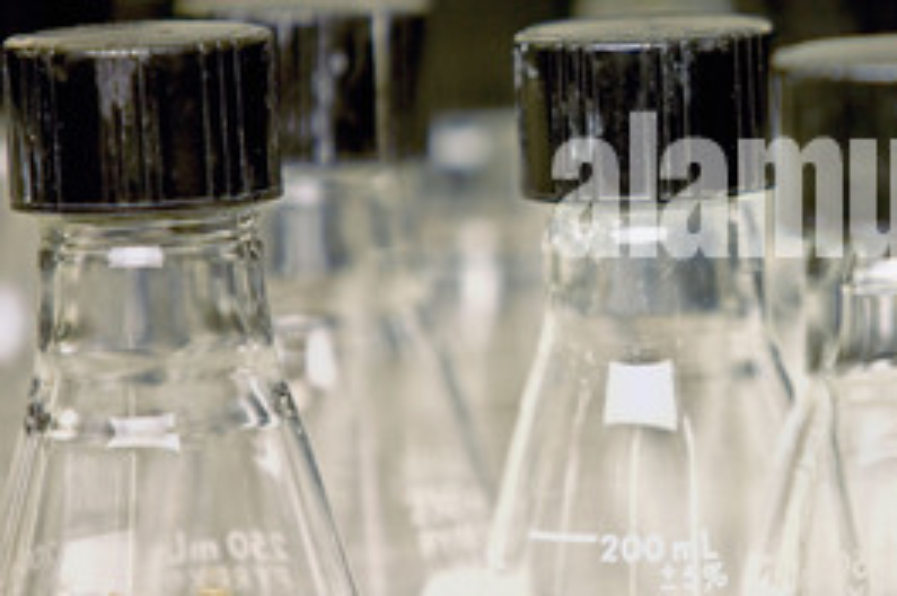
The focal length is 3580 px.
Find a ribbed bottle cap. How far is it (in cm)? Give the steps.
Location: (140, 116)
Opposite edges: (11, 123), (272, 113)
Span in the image = sqrt((272 - 11)^2 + (123 - 113)^2) = 261 px
Physical span ≈ 3.8 cm
Distance = focal length * physical span / span in the image = 3580 * 3.8 / 261 = 52.1 cm
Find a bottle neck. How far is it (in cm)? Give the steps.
Location: (154, 299)
Opposite edges: (38, 303), (265, 296)
Span in the image = sqrt((265 - 38)^2 + (303 - 296)^2) = 227 px
Physical span ≈ 3.4 cm
Distance = focal length * physical span / span in the image = 3580 * 3.4 / 227 = 53.6 cm
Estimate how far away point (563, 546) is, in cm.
57.6
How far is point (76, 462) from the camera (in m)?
0.543
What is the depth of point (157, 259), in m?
0.538
